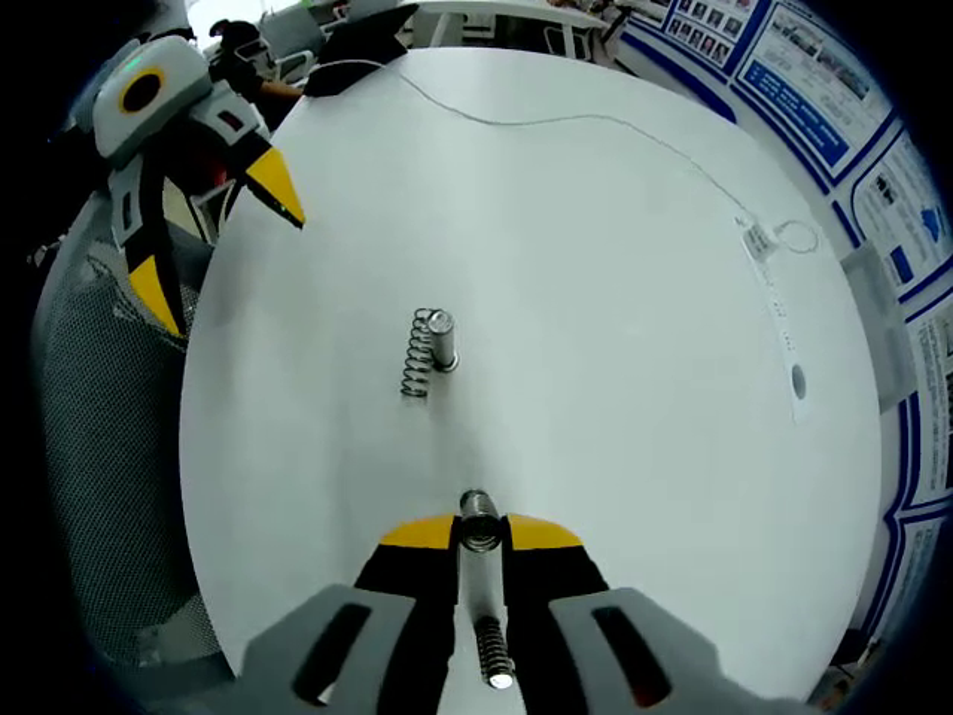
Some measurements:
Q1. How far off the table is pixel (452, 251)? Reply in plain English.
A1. It's 0.00 m up.

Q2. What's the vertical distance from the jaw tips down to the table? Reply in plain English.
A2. The tips are 0.04 m up.

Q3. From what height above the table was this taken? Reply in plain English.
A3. The camera is at 0.18 m.

